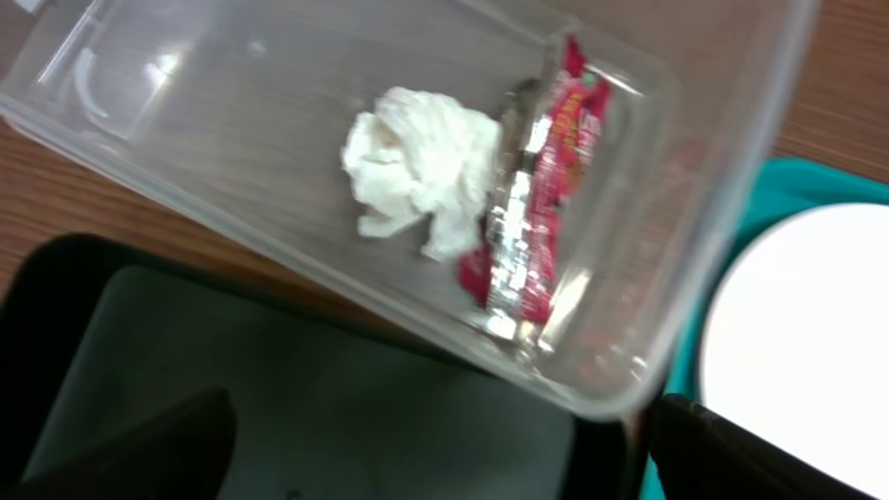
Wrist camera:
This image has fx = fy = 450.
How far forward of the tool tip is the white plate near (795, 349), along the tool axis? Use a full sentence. In the gripper's forward direction, the gap from the tips to the white plate near (795, 349) measures 12 centimetres.
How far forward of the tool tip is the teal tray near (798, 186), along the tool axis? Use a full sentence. In the gripper's forward direction, the gap from the tips to the teal tray near (798, 186) measures 17 centimetres.
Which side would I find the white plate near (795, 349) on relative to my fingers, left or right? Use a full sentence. To reach the white plate near (795, 349), the hand has to go right.
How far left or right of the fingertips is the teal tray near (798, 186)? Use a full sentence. The lateral shift required before the jaws line up with the teal tray near (798, 186) is 20 centimetres right.
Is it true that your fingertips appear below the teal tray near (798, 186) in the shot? Yes.
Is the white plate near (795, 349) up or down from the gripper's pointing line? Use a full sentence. In gripper coordinates, the vertical direction toward the white plate near (795, 349) is down.
